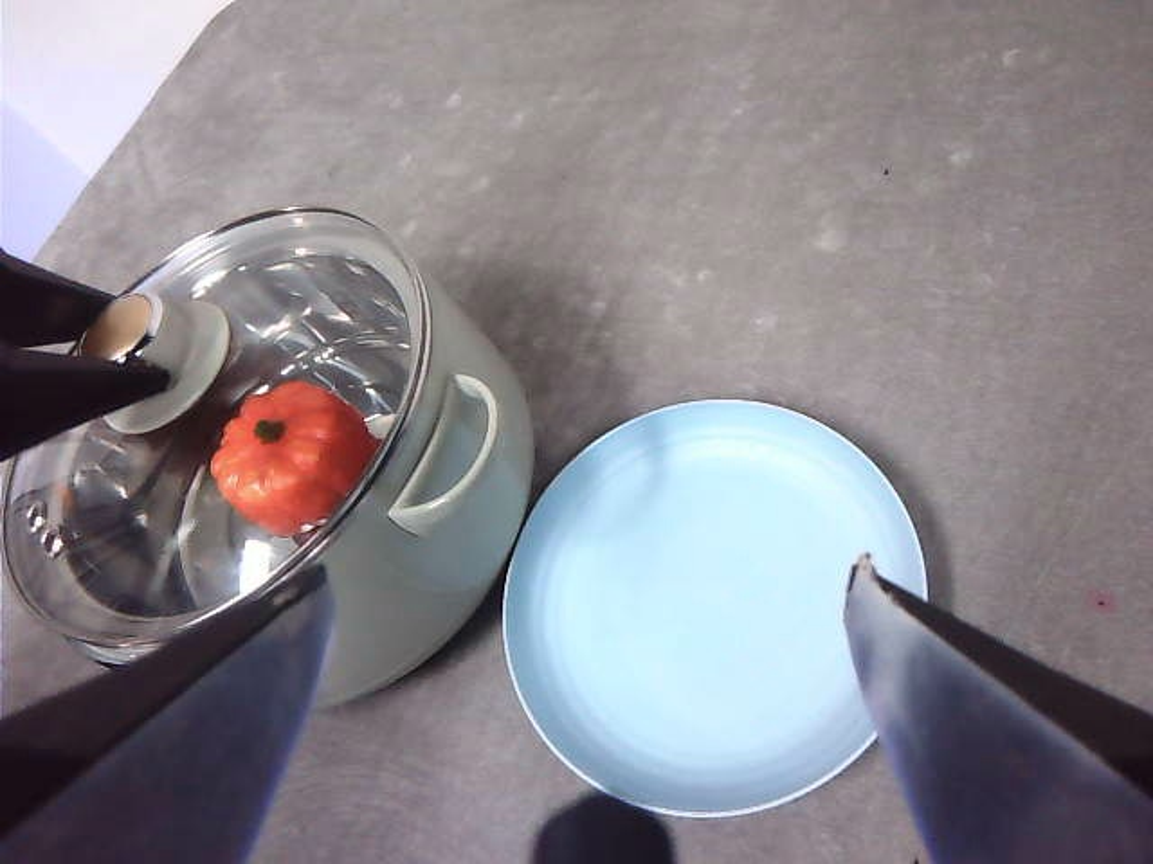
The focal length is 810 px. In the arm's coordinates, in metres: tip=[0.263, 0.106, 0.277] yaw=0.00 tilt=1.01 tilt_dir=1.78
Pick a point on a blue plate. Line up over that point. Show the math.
Blue plate: pixel (714, 602)
Where the gripper would land: (781, 838)
Offset right in the image ≈ -0.019 m
Offset up in the image ≈ 0.102 m
Image right, in the arm's axes = (cos(yaw), sin(yaw)) = (cos(0.00), sin(0.00)) = (1.000, 0.000)
Image up, in the arm's axes = (-sin(yaw), cos(yaw)) = (0.000, 1.000)
Move = offset right × image right + offset up × image up = -0.019 × (1.000, 0.000) + 0.102 × (0.000, 1.000) = (-0.019, 0.102) m
Goal = tip + move = (0.263, 0.106) + (-0.019, 0.102) = (0.244, 0.208) m
Distance to move = √((-0.019)² + 0.102²) = 0.104 m
Lined up before the move (within 0.02 m)? 0.104 ≥ 0.02, so no
